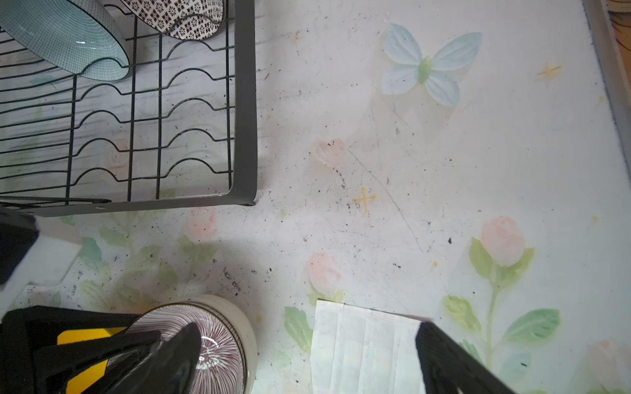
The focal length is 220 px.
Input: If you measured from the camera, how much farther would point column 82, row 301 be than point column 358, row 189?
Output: Roughly 3.8 centimetres
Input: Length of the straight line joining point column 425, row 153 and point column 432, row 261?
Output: Roughly 11.0 centimetres
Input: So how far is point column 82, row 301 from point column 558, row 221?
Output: Roughly 55.5 centimetres
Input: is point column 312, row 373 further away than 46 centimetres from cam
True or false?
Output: False
